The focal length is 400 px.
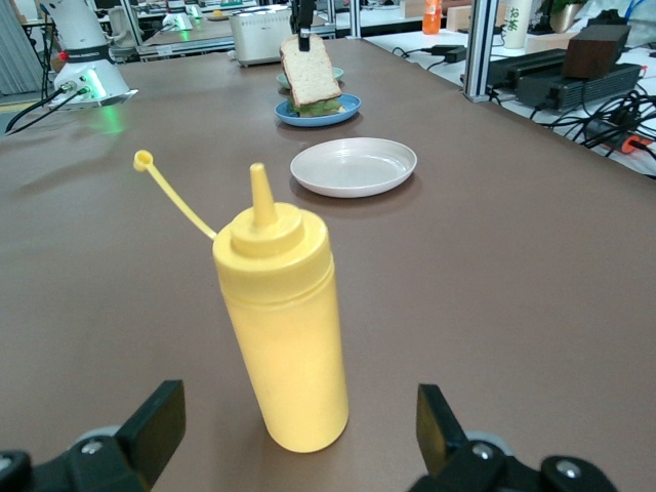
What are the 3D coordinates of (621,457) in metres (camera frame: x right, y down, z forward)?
(0.188, 0.135, 0.254)

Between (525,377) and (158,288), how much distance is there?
0.37 meters

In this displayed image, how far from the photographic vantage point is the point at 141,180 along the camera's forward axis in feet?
2.28

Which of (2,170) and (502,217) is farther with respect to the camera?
(2,170)

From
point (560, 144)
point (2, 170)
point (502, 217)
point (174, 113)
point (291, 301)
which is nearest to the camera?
point (291, 301)

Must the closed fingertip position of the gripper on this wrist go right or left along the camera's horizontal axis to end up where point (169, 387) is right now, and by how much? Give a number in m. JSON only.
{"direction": "left", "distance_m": 0.046}

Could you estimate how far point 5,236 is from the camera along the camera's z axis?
56.9 cm

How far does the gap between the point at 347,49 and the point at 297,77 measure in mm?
958

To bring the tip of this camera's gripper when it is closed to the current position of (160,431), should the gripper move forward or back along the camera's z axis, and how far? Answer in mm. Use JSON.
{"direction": "back", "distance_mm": 36}

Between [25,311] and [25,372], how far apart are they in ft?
0.33

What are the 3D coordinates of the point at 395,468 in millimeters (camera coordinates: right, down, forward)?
(43, 146, 260)

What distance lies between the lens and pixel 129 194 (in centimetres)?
65.4

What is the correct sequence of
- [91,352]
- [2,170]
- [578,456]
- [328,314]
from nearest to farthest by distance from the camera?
[328,314], [578,456], [91,352], [2,170]

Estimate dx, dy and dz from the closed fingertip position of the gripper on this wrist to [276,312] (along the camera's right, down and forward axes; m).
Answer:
(-0.016, -0.028, 0.031)

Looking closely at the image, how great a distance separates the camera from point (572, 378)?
30.3cm

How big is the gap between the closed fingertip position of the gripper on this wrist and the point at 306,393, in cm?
8.0

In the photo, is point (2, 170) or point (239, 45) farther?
point (239, 45)

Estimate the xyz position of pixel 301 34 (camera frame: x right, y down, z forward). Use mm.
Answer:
(-60, -443, 819)

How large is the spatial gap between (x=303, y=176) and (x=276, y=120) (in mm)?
363

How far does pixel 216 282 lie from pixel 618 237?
1.494ft

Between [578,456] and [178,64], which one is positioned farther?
[178,64]

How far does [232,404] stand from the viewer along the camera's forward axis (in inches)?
12.28

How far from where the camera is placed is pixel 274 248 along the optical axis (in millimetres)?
186

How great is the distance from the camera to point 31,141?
0.94m

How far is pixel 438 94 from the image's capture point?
0.98 m

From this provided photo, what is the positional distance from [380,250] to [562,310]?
0.630ft

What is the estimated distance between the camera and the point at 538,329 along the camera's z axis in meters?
0.34
